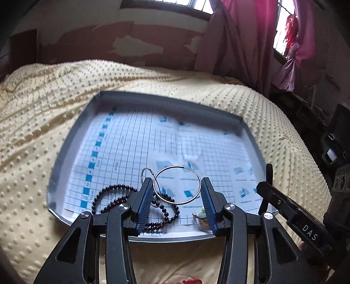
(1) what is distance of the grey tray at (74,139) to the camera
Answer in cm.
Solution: 16.7 centimeters
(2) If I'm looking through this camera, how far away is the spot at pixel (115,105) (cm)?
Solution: 24.7 centimeters
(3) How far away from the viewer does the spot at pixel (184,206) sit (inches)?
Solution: 6.8 inches
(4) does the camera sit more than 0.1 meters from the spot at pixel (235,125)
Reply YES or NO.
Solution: YES
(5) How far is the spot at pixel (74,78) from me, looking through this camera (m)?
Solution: 0.269 meters
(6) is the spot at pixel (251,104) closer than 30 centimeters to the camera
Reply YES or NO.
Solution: NO
